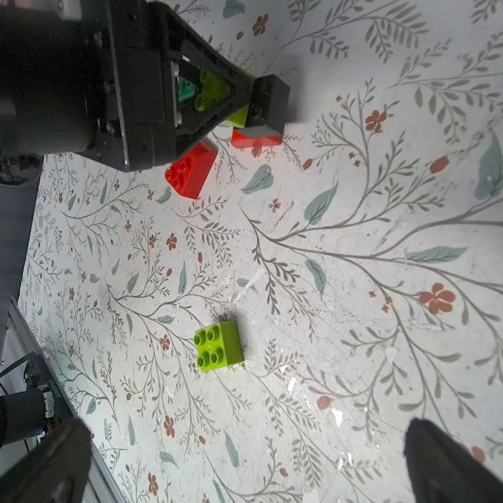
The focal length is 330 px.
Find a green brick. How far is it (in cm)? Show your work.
Pixel: (219, 338)
Edges: (197, 350), (239, 341)
Size in the image = √((239 − 197)² + (350 − 341)²) = 43 px
Real size ≈ 3.6 cm
Distance = focal length × real size ÷ size in the image = 330 × 3.6 ÷ 43 = 27.6 cm
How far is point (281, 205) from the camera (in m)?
0.251
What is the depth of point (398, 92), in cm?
19.9
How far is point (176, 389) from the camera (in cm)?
31.7
